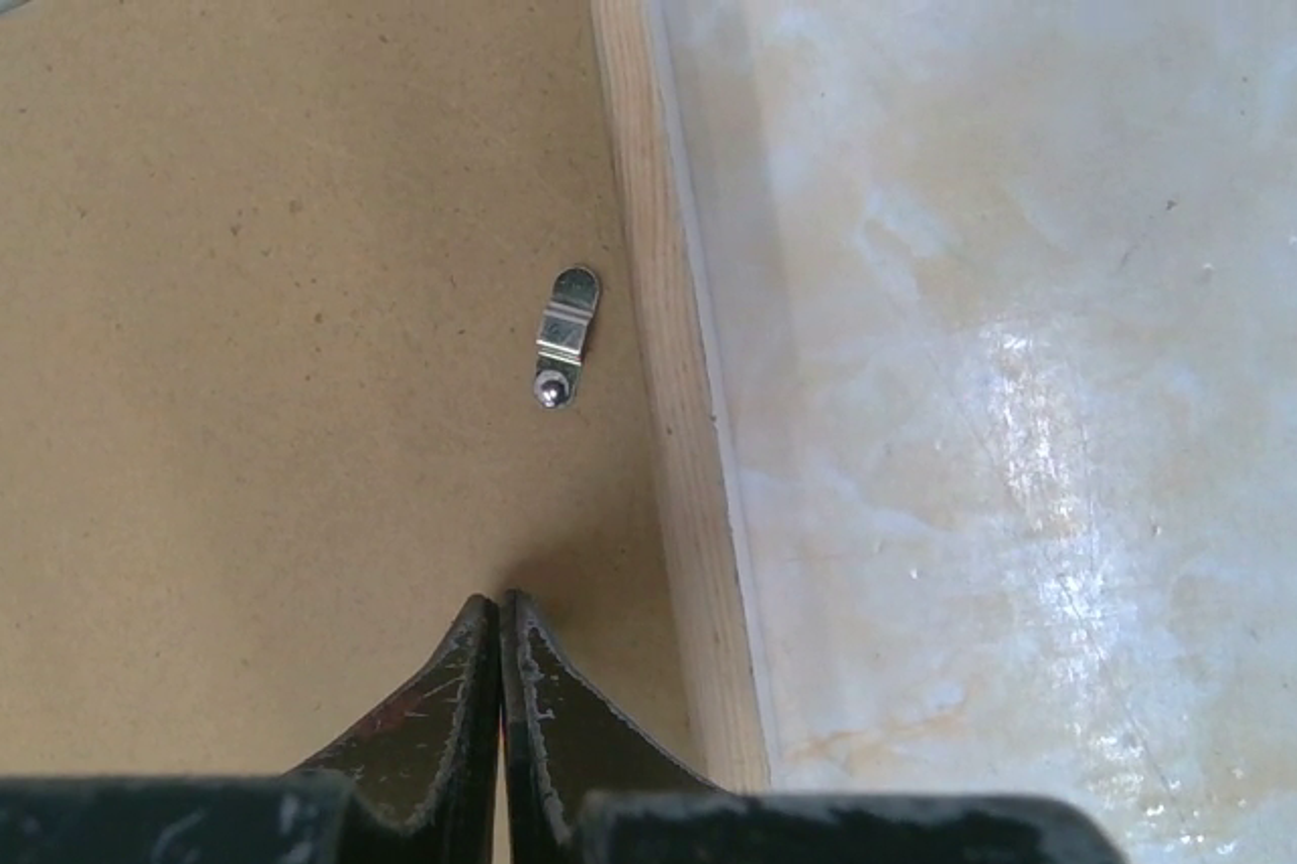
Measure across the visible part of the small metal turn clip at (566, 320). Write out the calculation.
Physical size ≈ 2.4 cm
Edge pixels: (545, 407), (580, 268)
Size in the image = √((580 − 545)² + (407 − 268)²) = 143 px
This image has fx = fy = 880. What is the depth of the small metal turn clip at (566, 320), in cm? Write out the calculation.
Distance from the camera = focal length × physical size / size in the image = 880 × 2.4 / 143 = 14.8 cm
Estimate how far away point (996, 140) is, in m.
0.137
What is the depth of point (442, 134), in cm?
14.9
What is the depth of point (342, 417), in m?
0.164
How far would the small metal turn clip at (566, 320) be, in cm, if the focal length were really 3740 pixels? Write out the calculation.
Distance from the camera = focal length × physical size / size in the image = 3740 × 2.4 / 143 = 62.8 cm
